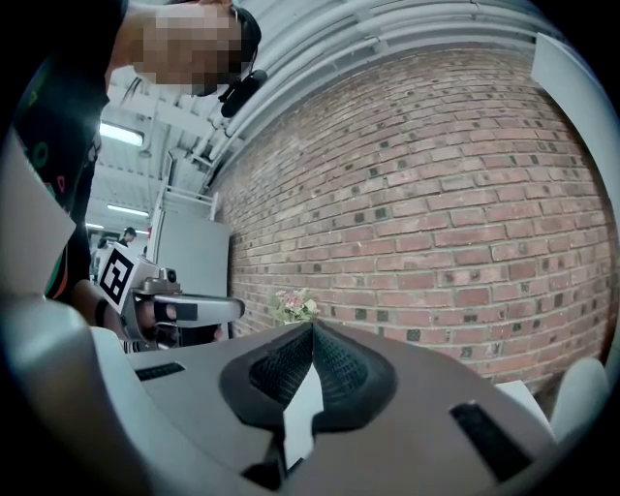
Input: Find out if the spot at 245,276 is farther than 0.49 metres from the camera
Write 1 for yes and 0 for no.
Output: 1
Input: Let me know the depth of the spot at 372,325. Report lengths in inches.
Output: Somewhere near 18.5 inches.
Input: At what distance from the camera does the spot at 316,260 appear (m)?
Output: 0.657 metres, roughly.
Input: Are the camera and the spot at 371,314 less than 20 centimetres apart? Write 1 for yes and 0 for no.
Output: 0
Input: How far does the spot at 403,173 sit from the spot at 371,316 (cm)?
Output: ~54.0 centimetres
